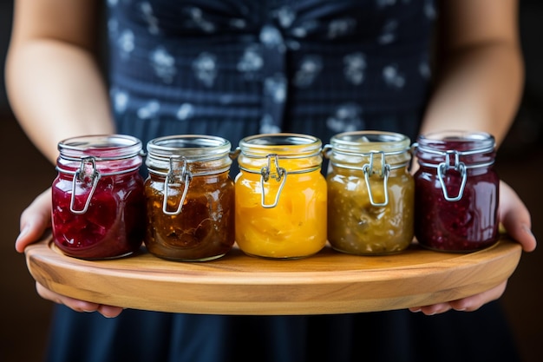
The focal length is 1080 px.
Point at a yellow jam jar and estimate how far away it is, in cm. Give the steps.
Pixel: (280, 196)
Edges: (279, 134), (281, 258)
Span in the image = √((281 − 279)² + (258 − 134)²) = 124 px
Physical span ≈ 10.1 cm
Distance from the camera = focal length × physical span ÷ span in the image = 1080 × 10.1 ÷ 124 = 88.0 cm
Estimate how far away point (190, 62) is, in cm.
106.2
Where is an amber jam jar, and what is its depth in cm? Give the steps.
Pixel: (189, 198)
Edges: (188, 134), (191, 260)
Span in the image = √((191 − 188)² + (260 − 134)²) = 126 px
Physical span ≈ 10.2 cm
Distance from the camera = focal length × physical span ÷ span in the image = 1080 × 10.2 ÷ 126 = 87.4 cm
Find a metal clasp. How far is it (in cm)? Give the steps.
Pixel: (172, 180)
Edges: (170, 214), (182, 157)
Span in the image = √((182 − 170)² + (214 − 157)²) = 58 px
Physical span ≈ 4.7 cm
Distance from the camera = focal length × physical span ÷ span in the image = 1080 × 4.7 ÷ 58 = 87.5 cm
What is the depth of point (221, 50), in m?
1.054
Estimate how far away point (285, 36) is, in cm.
105.0
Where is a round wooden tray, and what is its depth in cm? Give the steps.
Pixel: (275, 279)
Edges: (35, 279), (511, 273)
Span in the image = √((511 − 35)² + (279 − 273)²) = 476 px
Physical span ≈ 37.5 cm
Distance from the camera = focal length × physical span ÷ span in the image = 1080 × 37.5 ÷ 476 = 85.1 cm
